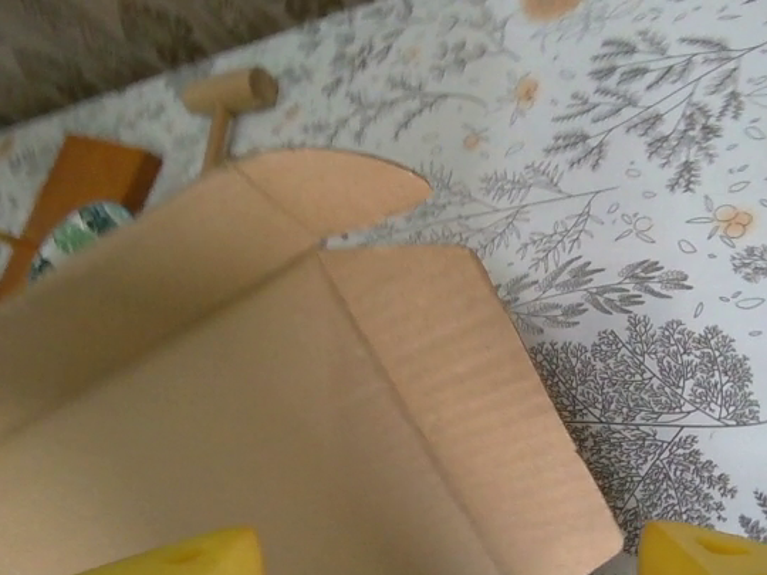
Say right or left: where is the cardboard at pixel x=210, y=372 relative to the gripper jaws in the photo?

left

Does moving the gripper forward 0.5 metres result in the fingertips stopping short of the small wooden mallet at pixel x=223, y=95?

no

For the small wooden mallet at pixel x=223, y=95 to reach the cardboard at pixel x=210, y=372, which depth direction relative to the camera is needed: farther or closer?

closer

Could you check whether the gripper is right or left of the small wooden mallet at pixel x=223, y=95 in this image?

right

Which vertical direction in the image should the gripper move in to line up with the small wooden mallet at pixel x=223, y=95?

up

